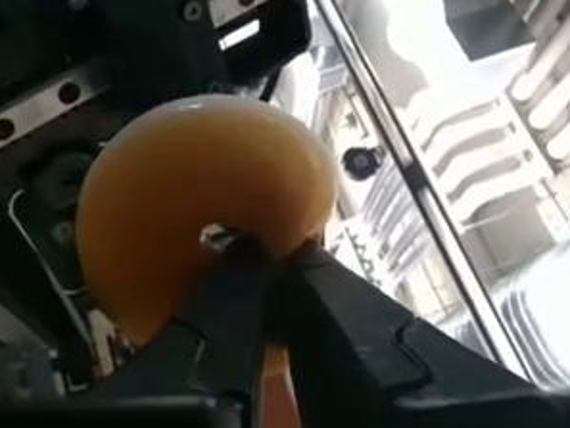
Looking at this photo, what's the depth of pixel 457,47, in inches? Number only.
114.8

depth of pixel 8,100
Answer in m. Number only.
0.157

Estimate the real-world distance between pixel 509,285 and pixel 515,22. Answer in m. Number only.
1.247

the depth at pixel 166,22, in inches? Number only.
5.8

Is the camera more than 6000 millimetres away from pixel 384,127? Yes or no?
no

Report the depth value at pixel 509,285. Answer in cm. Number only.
305.7

